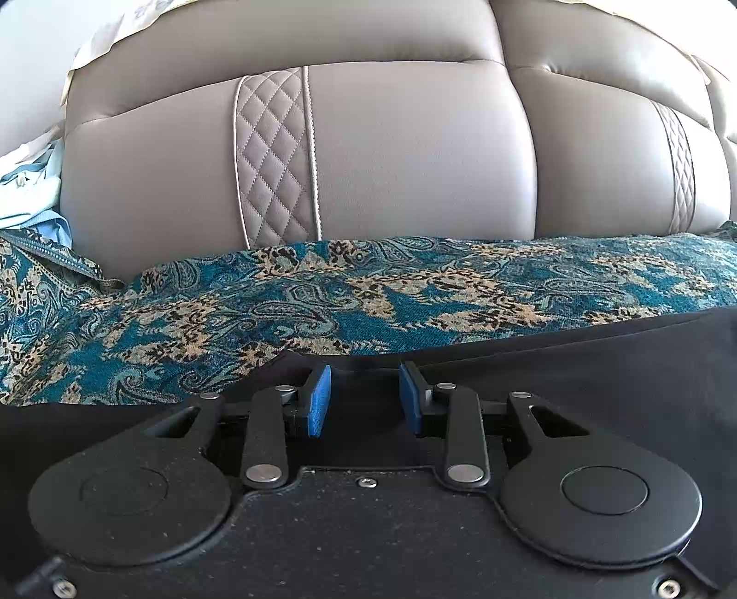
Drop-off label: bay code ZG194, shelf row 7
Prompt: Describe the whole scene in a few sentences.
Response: A black gripper with two blue-tipped fingers is in the foreground, over a piece of plain black fabric. Behind it lies a teal cloth with a tan floral and paisley pattern, in front of a padded greyish-beige backrest with quilted diamond-stitched strips. Some light blue and white cloth is bunched up at the left edge.

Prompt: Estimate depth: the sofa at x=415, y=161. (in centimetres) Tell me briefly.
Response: The sofa at x=415, y=161 lies at roughly 37 cm from the camera.

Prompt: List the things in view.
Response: black fabric, teal patterned cloth, padded backrest, light blue and white cloth, gripper

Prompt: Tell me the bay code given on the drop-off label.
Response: ZG194

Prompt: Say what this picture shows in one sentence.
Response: A black gripper with blue fingertips faces black fabric lying on a teal patterned cloth, with a padded greyish-beige backrest behind.

